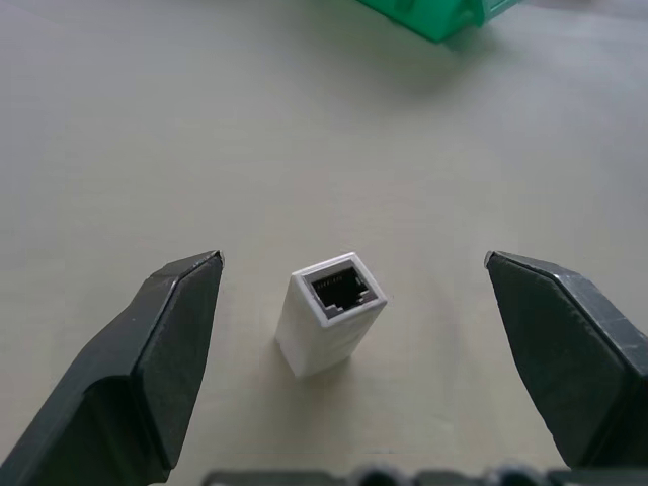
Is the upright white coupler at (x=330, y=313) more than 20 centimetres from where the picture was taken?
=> no
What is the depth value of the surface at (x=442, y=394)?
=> around 12.5 centimetres
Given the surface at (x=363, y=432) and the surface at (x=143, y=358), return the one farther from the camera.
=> the surface at (x=363, y=432)
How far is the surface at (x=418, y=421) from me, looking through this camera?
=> around 12.0 centimetres
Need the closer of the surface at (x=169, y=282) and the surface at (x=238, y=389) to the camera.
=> the surface at (x=169, y=282)
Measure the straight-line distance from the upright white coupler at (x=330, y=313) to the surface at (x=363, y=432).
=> around 4.3 centimetres
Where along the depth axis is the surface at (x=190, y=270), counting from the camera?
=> around 8.6 centimetres
